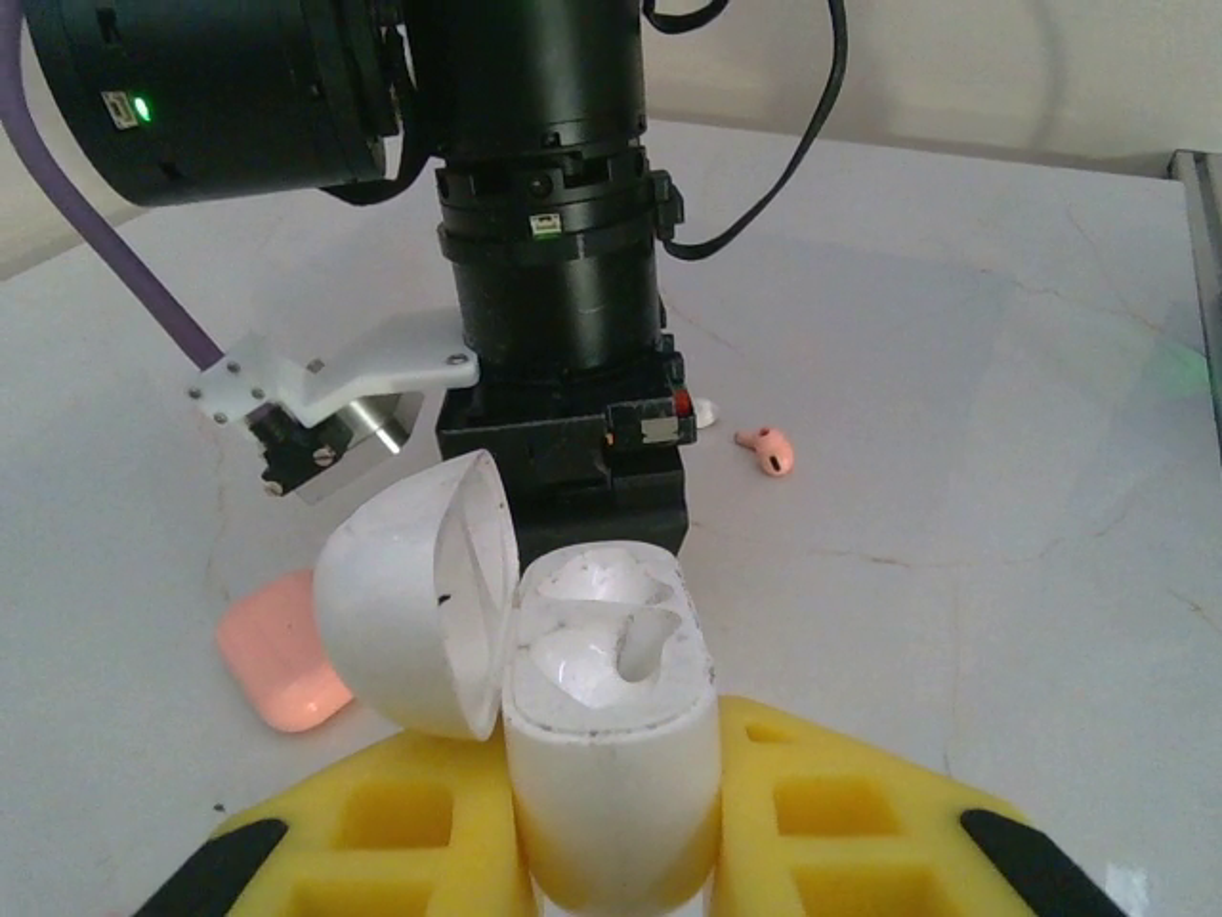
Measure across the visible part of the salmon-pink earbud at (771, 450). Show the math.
Real size ≈ 2.3 cm
Edges: (754, 432), (791, 471)
Size in pixels = sqrt((791 - 754)^2 + (471 - 432)^2) = 54 px
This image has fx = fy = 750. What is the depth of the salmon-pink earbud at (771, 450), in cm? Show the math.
Distance = focal length * real size / size in pixels = 750 * 2.3 / 54 = 31.9 cm
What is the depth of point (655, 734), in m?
0.061
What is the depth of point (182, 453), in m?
0.360
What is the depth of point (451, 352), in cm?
20.9
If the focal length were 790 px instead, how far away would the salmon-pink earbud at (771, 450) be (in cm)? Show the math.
Distance = focal length * real size / size in pixels = 790 * 2.3 / 54 = 33.6 cm
